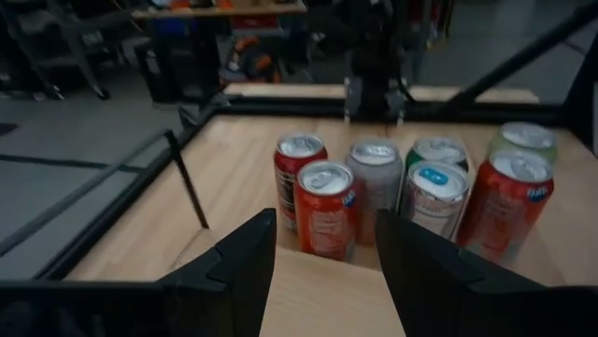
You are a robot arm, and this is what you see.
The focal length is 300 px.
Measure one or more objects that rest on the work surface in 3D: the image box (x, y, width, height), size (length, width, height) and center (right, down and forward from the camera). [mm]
1. red soda can: [295, 161, 65, 99]; [61, 51, 125]; [33, 63, 328] mm

